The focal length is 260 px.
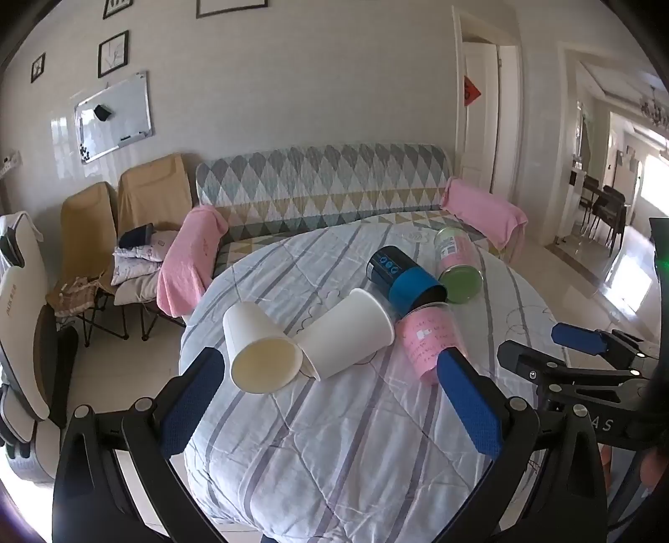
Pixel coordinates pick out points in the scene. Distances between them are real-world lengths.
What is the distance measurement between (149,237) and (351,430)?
4.347 ft

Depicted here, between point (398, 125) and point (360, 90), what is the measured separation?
1.169 feet

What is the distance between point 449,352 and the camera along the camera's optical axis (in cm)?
9.8

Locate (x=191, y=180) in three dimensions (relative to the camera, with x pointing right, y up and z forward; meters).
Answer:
(-0.783, 0.539, 1.249)

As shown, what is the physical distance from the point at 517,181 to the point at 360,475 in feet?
9.535

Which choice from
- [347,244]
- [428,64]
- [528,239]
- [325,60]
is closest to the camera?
[347,244]

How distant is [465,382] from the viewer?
0.081 meters

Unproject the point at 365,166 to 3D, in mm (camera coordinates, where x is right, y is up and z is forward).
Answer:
(211, 620, 1374)

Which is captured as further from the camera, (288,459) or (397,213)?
(397,213)

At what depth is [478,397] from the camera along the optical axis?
70 mm

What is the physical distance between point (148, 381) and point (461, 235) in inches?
55.54

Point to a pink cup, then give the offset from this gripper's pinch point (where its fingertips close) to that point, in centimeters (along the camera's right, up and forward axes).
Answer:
(431, 341), offset (9.8, -2.8, 9.5)

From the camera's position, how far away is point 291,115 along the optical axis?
1.272 meters

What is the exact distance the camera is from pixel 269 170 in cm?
126.3

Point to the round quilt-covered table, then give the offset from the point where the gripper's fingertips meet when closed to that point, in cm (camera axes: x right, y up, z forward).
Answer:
(335,418), offset (0.6, -9.8, 8.3)

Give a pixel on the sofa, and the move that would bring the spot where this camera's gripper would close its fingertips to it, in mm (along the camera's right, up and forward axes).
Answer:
(318, 184), offset (-55, 527, 1208)

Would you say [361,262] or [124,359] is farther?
[124,359]

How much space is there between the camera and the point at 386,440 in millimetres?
190

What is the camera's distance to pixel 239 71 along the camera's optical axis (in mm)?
1041

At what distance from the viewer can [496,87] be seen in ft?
5.424
